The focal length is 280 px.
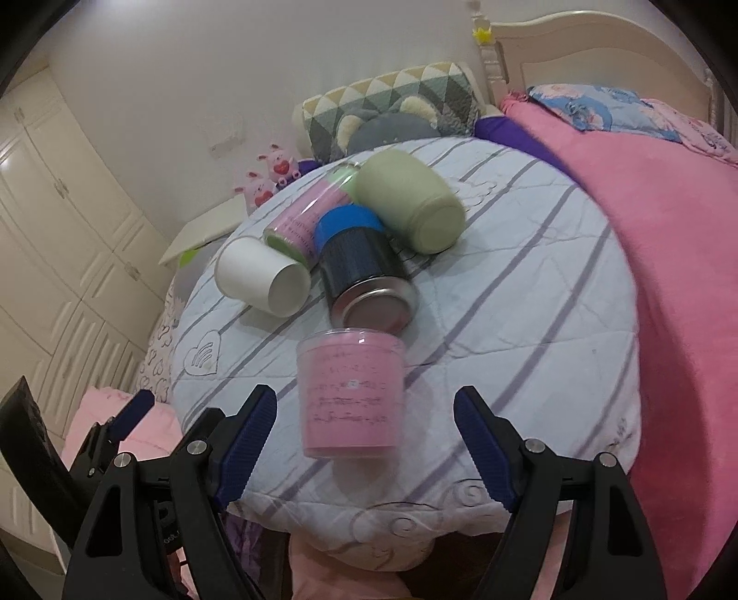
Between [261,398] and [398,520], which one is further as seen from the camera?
[398,520]

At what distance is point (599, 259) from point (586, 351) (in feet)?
0.32

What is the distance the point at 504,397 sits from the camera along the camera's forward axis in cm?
15.5

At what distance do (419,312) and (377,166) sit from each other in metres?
0.15

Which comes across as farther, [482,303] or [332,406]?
[482,303]

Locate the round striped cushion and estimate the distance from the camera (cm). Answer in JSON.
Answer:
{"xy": [530, 295], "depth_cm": 18.8}

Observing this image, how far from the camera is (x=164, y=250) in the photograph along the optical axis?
1692mm

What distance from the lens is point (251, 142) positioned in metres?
1.16

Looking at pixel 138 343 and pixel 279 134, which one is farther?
pixel 138 343

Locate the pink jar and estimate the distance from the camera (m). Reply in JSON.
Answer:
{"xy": [309, 216], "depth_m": 0.269}

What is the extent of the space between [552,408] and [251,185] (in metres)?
0.83

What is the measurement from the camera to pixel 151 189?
52.86 inches

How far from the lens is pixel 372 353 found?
0.15 meters

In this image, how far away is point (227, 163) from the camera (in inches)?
49.39

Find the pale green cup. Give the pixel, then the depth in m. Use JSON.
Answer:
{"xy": [410, 203], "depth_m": 0.219}

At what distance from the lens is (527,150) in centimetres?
56.3

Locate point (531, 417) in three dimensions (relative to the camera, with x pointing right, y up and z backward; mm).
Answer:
(100, -60, -141)

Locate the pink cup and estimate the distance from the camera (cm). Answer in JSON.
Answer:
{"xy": [350, 393], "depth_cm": 14.2}

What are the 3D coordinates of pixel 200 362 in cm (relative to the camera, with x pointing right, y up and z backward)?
(-18.2, -5.2, -27.9)

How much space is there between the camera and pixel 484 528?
131 millimetres

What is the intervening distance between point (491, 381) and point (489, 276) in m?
0.09
